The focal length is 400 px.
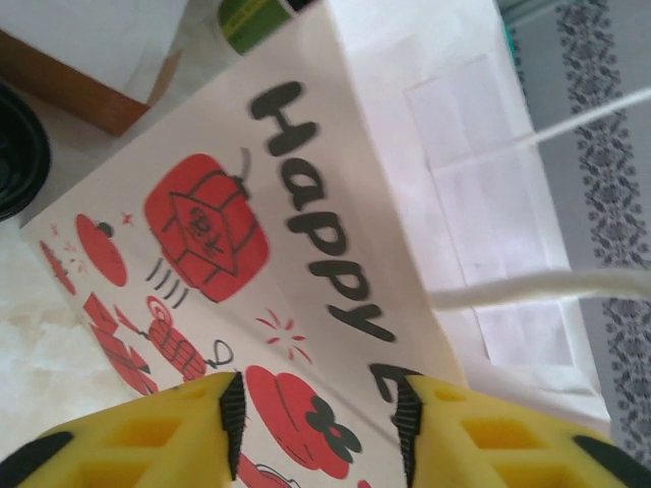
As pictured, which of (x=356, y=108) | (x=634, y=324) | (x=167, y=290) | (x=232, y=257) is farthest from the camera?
(x=634, y=324)

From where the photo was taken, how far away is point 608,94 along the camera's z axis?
624mm

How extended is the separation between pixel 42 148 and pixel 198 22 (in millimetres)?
205

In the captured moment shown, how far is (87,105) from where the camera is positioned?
0.270m

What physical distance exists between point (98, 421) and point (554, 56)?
2.729 ft

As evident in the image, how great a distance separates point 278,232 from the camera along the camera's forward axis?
10.6 cm

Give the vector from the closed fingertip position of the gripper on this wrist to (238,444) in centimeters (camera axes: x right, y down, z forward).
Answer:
(-2.0, 1.4, 0.2)

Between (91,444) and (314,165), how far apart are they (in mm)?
66

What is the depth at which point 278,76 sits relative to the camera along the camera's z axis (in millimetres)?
84

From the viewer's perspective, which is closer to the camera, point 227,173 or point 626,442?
point 227,173

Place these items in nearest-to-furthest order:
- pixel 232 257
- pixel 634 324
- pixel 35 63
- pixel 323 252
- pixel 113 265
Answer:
1. pixel 323 252
2. pixel 232 257
3. pixel 113 265
4. pixel 35 63
5. pixel 634 324

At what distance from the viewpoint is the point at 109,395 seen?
0.276 meters

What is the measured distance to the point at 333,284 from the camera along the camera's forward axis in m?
0.103

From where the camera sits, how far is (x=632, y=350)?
23.75 inches

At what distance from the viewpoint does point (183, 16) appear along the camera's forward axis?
35.9cm

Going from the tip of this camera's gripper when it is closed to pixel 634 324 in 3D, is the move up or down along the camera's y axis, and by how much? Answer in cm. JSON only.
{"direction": "down", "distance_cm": 8.4}

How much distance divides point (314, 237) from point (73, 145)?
0.858 ft

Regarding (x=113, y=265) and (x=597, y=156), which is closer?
(x=113, y=265)

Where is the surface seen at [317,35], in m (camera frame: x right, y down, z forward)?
(0.000, -0.040, 0.075)

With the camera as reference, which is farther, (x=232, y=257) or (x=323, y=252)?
(x=232, y=257)

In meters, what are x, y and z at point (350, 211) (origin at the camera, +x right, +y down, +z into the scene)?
(0.007, -0.008, 0.089)

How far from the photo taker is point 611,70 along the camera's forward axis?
62.1cm

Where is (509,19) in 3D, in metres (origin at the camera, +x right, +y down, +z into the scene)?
(0.342, -0.409, 0.712)

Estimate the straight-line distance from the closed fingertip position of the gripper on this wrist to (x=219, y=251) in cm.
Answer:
5.6

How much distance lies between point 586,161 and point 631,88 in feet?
0.383

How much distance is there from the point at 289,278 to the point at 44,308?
0.225 meters

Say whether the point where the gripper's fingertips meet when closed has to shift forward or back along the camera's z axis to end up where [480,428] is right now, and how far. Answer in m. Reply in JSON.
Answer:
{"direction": "back", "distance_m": 0.022}
